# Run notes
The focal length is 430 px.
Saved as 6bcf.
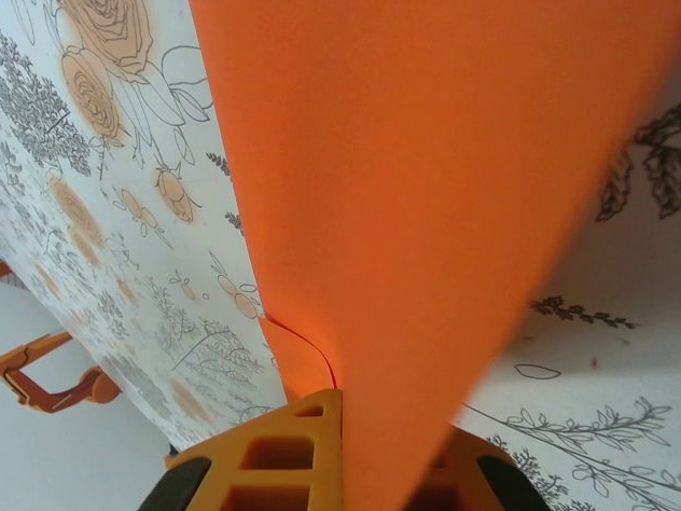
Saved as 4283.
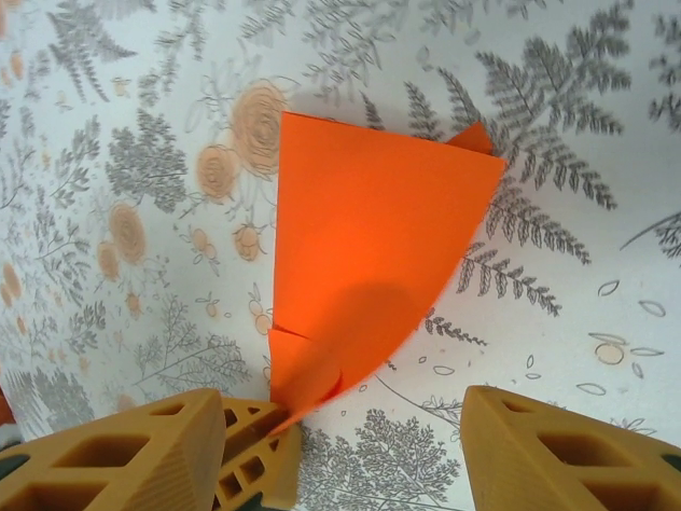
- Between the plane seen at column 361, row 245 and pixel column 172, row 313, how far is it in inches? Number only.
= 6.5
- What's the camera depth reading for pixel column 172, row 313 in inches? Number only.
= 10.8
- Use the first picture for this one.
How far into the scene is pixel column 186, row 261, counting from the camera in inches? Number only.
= 6.4
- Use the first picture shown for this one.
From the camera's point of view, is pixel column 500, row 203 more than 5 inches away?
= No.
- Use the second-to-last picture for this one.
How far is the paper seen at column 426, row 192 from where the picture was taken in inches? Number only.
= 2.7
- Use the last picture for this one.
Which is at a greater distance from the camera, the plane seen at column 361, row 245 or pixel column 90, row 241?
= pixel column 90, row 241
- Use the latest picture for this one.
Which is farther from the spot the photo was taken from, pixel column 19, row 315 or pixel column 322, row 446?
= pixel column 19, row 315
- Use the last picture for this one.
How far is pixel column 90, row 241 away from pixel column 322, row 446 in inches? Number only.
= 9.0
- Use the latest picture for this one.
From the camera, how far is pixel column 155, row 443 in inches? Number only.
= 2.7
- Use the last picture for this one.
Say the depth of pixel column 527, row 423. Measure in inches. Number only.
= 2.9
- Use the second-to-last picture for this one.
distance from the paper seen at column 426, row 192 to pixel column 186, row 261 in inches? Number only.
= 4.7
